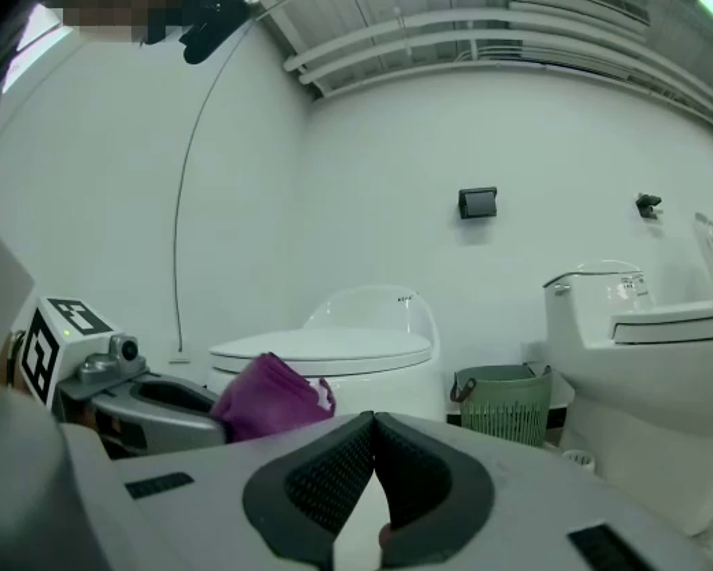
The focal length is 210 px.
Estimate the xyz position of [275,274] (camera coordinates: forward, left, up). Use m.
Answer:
(1.218, 0.488, 0.071)

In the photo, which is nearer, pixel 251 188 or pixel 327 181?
pixel 251 188

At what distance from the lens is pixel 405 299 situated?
63.8 cm

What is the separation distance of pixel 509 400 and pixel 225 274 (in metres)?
1.223

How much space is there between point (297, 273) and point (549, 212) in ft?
4.725

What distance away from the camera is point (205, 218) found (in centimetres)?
84.0

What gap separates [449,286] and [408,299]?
0.378m

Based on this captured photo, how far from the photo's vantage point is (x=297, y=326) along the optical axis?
1.191 meters

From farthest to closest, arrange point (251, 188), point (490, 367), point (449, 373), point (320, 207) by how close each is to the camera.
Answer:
point (320, 207), point (251, 188), point (449, 373), point (490, 367)

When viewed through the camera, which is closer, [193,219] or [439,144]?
[193,219]

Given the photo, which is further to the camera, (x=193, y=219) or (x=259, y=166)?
(x=259, y=166)

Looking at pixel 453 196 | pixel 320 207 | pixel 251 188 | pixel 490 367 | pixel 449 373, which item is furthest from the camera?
pixel 320 207

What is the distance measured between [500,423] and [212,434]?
0.702m

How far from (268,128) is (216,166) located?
601mm

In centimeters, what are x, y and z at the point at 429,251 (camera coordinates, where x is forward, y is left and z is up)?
(97.6, -35.4, 17.3)

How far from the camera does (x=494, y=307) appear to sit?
0.795 metres

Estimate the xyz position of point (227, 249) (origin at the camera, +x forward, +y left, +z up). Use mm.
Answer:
(939, 631, 184)

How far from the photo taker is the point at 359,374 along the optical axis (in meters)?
0.198

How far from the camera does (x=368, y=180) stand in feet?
3.986

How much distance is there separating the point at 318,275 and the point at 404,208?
613 millimetres

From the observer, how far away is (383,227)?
1102 mm

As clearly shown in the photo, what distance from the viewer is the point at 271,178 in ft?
4.108

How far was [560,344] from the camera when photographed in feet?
1.487
